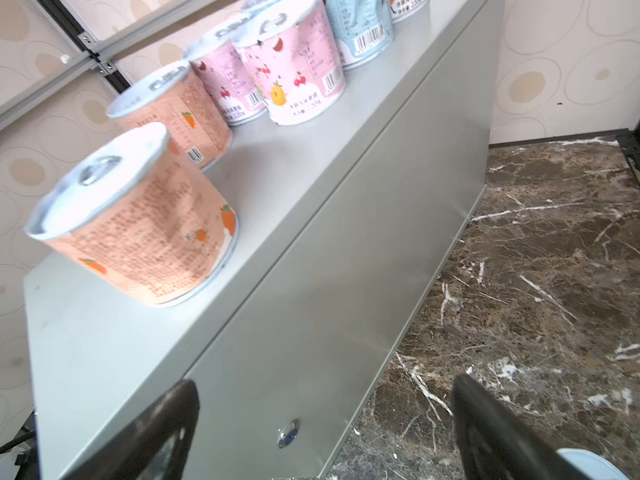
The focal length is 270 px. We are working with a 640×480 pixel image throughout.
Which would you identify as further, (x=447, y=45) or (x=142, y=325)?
(x=447, y=45)

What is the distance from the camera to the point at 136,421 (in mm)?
72

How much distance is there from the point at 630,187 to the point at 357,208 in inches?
21.19

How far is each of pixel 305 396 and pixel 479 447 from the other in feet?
0.688

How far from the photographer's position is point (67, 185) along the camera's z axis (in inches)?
5.63

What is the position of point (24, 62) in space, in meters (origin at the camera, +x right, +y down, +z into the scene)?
(-0.676, -0.381, 0.623)

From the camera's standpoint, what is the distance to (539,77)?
50.5cm

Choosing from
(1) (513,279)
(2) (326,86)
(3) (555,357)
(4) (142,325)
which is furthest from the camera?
(1) (513,279)

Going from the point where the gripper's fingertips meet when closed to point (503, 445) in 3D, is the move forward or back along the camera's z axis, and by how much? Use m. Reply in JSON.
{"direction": "back", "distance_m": 0.028}

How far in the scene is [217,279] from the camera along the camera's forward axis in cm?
15.3

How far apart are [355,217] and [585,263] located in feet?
1.375

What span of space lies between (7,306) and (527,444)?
3.054ft

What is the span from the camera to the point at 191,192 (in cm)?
13.8

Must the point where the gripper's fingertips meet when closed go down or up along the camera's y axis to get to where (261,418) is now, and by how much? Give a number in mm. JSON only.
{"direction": "down", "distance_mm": 84}

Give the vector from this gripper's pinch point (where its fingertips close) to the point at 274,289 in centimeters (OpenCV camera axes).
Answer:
(-3.0, -2.0, 8.3)

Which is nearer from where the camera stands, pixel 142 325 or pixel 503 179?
pixel 142 325

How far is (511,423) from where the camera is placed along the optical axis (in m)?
0.069

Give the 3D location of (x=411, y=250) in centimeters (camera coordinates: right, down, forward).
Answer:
(11.8, 1.2, 34.6)

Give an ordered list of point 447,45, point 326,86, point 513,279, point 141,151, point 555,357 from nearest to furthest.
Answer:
point 141,151, point 326,86, point 447,45, point 555,357, point 513,279

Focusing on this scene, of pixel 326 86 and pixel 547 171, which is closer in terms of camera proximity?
pixel 326 86

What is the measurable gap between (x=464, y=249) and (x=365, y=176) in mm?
358

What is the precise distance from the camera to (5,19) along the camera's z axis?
59.7cm

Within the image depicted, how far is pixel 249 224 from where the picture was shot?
0.562ft

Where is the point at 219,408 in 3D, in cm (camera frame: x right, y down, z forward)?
(-6.5, 10.2, 17.7)

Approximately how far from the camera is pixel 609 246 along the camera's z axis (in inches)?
15.85

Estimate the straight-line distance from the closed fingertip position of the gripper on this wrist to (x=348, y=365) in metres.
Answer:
0.239

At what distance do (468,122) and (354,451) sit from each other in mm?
447
